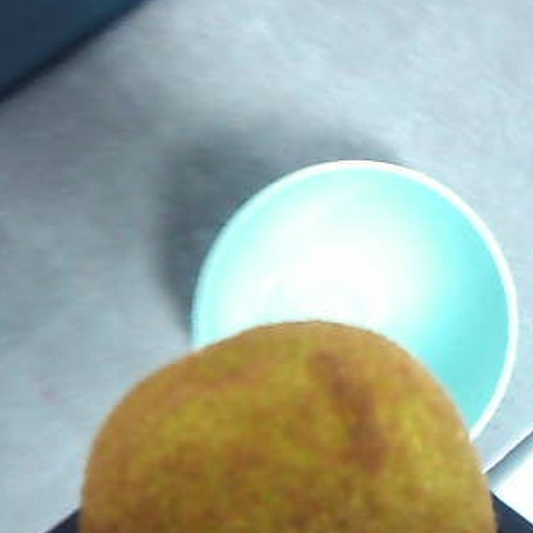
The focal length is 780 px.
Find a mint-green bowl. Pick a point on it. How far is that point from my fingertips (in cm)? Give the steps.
Where the fingertips would meet: pixel (302, 511), depth ≈ 12.3 cm
Mint-green bowl: pixel (357, 244), depth ≈ 33.6 cm
Ahead = object depth − fingertip depth = 33.6 − 12.3 = 21.3 cm
Right of the fingertips ≈ 2.5 cm
Down from the fingertips ≈ -6.4 cm
Distance = √(ahead² + right² + down²) = √(21.3² + 2.5² + (-6.4)²) = 22.4 cm
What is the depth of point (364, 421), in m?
0.088
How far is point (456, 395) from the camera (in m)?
0.303
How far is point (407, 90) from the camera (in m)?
0.348
